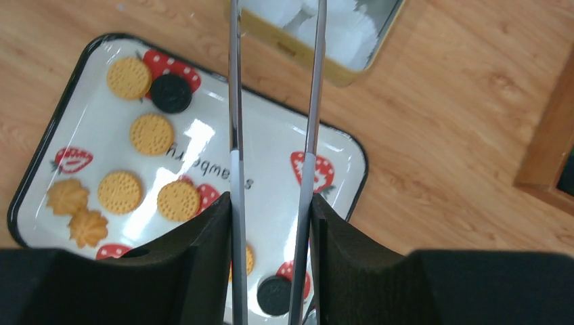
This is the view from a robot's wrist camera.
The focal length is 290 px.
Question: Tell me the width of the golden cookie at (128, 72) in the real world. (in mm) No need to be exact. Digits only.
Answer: 50

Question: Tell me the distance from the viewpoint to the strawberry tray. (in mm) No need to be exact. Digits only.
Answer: 333

